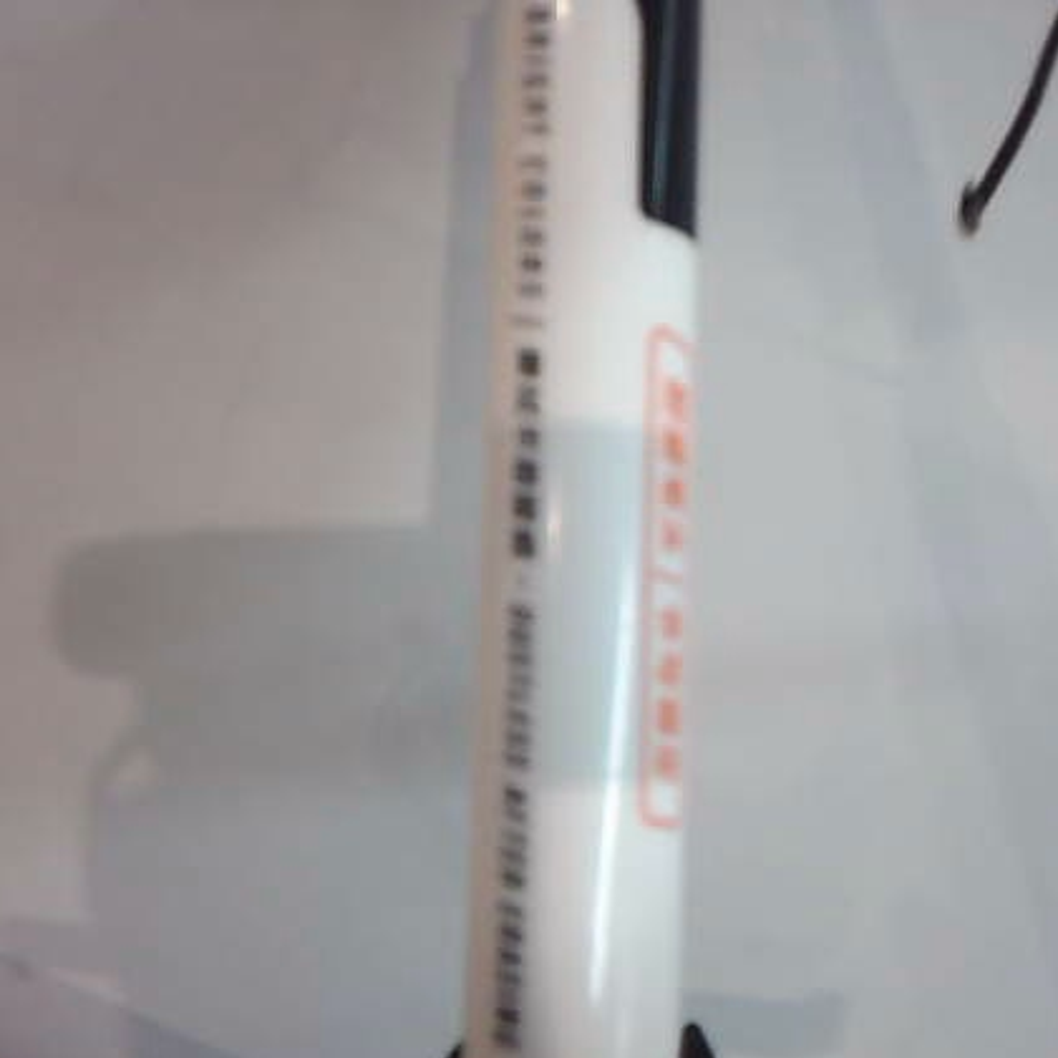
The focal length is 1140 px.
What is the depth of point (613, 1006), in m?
0.080
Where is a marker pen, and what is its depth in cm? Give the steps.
Location: (590, 426)
Endpoints: (484, 601), (683, 608)
Size in the image = sqrt((683 - 484)**2 + (608 - 601)**2) = 199 px
Physical size ~ 1.5 cm
Distance = focal length * physical size / size in the image = 1140 * 1.5 / 199 = 8.6 cm
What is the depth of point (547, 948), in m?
0.079
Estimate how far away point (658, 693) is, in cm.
8.5
